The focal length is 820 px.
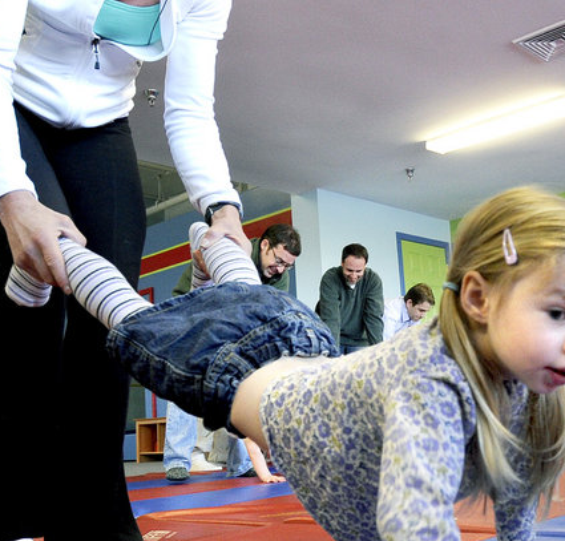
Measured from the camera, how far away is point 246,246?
137cm

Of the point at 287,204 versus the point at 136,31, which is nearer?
the point at 136,31

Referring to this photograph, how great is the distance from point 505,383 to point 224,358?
37 cm

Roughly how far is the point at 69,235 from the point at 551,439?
0.70 meters

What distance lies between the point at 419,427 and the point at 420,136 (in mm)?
5730

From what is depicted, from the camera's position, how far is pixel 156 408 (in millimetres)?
9631

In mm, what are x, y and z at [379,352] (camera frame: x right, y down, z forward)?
(107, 91, 893)

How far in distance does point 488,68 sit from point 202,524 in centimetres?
389

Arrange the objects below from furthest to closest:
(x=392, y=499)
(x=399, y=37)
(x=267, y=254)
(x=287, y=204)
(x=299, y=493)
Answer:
(x=287, y=204) > (x=399, y=37) > (x=267, y=254) > (x=299, y=493) > (x=392, y=499)

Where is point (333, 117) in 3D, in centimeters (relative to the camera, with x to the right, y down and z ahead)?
(36, -110, 584)

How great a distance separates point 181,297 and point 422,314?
378 cm

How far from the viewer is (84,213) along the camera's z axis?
137 cm

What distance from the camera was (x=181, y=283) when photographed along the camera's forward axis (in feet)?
12.9

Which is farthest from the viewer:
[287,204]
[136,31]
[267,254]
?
[287,204]

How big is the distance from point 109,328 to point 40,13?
54cm

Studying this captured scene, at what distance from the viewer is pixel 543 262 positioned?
809 millimetres

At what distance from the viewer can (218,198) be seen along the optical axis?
1.45 metres

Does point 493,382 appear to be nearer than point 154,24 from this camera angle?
Yes

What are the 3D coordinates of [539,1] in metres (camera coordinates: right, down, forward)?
(1.40, -1.46, 4.38)

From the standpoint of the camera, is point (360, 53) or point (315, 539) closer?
point (315, 539)

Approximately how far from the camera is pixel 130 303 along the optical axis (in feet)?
3.74

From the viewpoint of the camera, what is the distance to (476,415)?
32.5 inches

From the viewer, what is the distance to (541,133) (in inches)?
251
